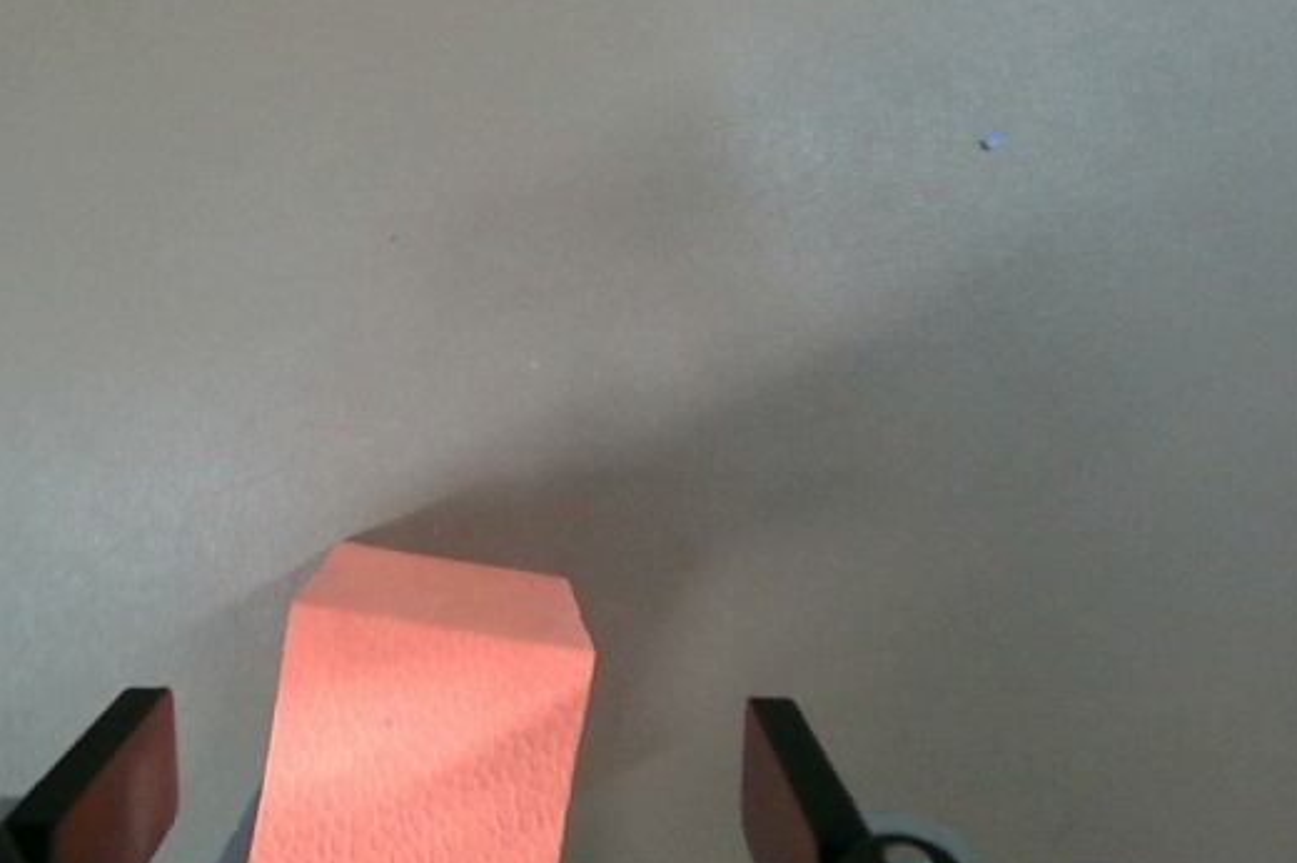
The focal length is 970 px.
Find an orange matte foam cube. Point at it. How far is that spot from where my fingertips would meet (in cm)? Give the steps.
Where the fingertips would meet: at (461, 747), depth ≈ 16.4 cm
Orange matte foam cube: at (432, 672), depth ≈ 18.7 cm
Ahead = object depth − fingertip depth = 18.7 − 16.4 = 2.3 cm
Right of the fingertips ≈ -0.7 cm
Down from the fingertips ≈ -0.6 cm
Distance = √(ahead² + right² + down²) = √(2.3² + (-0.7)² + (-0.6)²) = 2.5 cm
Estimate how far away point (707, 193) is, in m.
0.248
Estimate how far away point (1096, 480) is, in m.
0.251
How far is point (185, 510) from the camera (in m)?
0.247
